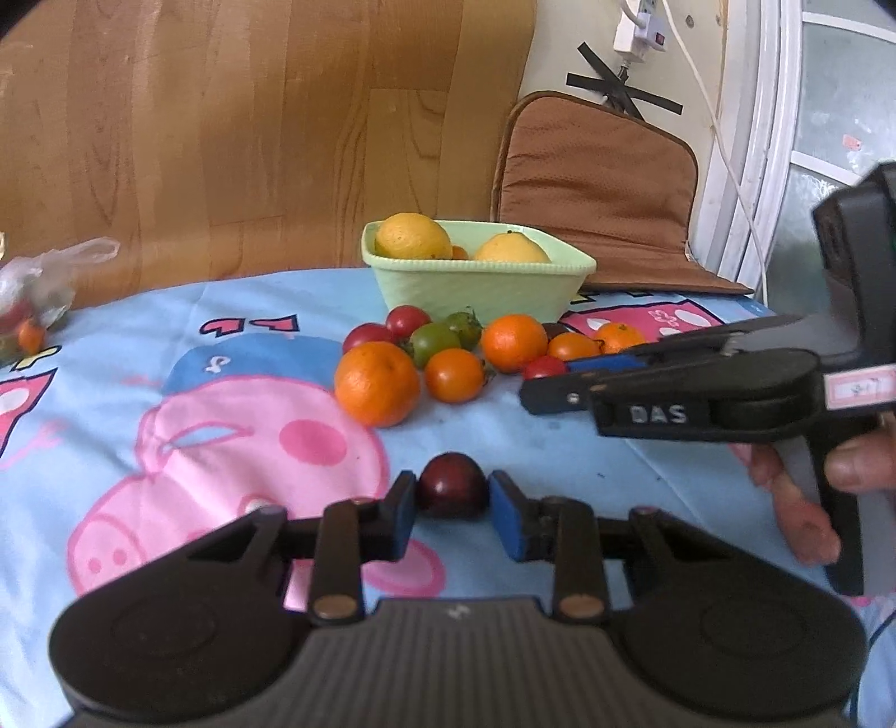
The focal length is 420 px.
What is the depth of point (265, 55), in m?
0.283
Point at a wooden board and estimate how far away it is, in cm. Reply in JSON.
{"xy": [222, 138], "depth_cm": 32.3}
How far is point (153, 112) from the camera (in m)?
0.270
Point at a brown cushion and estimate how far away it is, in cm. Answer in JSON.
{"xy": [589, 175], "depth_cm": 48.7}
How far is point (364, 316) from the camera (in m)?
0.307
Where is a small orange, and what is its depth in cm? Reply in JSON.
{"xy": [374, 380], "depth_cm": 18.5}
